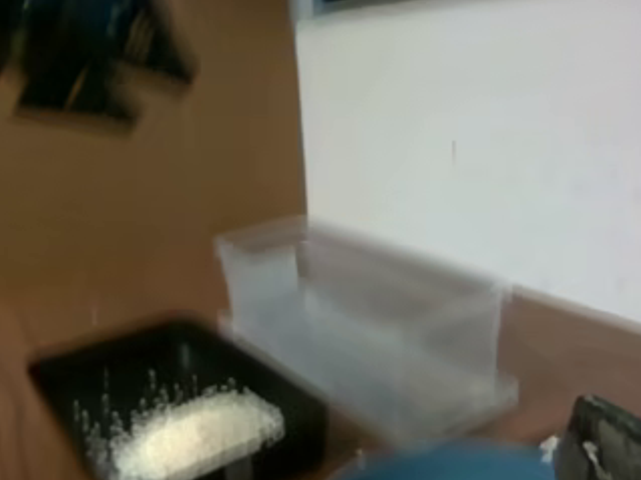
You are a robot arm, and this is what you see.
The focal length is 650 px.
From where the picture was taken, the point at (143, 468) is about 51 cm away.
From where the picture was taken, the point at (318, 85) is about 111 cm away.
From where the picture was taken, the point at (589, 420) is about 10 cm away.
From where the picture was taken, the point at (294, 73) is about 115 cm away.
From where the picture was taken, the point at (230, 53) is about 108 cm away.
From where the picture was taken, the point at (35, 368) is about 61 cm away.
